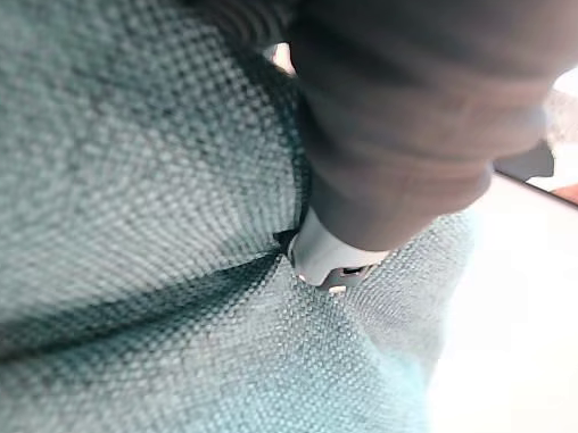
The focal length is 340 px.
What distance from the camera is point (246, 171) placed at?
7.5 cm

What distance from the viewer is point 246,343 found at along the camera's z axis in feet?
0.284

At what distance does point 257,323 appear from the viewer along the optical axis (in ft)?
0.292

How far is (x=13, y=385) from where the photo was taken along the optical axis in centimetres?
6.2

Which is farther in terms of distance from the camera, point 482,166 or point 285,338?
point 285,338

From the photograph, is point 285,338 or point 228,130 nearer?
point 228,130

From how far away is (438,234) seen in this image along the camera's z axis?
11.5 centimetres

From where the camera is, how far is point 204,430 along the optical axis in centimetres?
7.8

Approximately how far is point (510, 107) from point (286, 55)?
44 mm

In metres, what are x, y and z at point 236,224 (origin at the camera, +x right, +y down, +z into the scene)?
(-0.012, 0.002, 0.079)

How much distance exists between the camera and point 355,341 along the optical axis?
10.8 centimetres

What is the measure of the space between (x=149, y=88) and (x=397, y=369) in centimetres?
11.7

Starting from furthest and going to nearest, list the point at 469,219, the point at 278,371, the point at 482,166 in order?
the point at 469,219
the point at 278,371
the point at 482,166

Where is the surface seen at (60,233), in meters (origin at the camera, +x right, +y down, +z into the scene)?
(-0.041, 0.003, 0.063)

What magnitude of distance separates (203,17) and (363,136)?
0.117 ft

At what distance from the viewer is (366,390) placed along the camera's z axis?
106mm

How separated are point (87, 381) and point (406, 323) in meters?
0.101

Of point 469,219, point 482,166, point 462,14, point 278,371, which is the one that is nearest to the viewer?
point 462,14

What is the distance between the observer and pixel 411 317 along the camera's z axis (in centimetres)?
12.3

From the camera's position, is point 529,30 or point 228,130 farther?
point 228,130

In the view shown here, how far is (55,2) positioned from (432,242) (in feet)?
0.363

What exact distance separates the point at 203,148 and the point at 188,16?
0.88 inches

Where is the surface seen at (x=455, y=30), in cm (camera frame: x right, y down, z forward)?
(2.2, -2.5, 4.7)
